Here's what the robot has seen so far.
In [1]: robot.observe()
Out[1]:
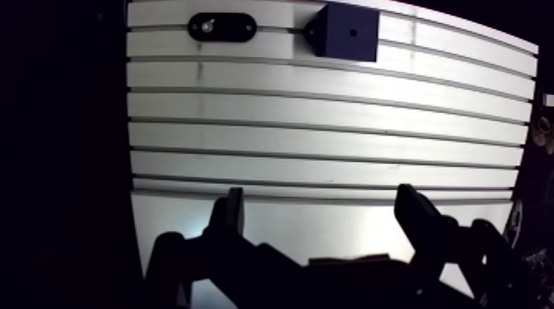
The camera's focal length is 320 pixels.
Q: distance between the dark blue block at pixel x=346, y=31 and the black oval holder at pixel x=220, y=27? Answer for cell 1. They're about 185 mm apart.
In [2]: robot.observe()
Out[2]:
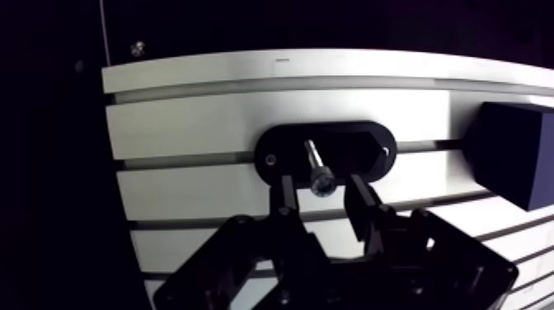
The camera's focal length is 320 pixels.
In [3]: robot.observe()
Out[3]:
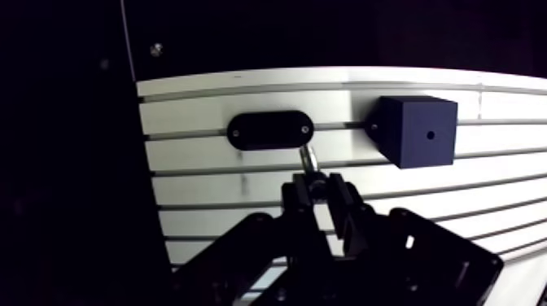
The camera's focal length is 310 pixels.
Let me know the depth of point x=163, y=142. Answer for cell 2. Somewhere near 219 mm.
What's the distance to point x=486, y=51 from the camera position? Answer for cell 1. Approximately 461 mm.
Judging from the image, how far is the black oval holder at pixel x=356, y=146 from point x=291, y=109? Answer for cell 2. It comes to 52 mm.
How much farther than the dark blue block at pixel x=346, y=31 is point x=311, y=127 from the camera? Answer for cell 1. Point x=311, y=127 is 117 mm farther back.
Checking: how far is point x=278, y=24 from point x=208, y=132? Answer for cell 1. About 205 mm.
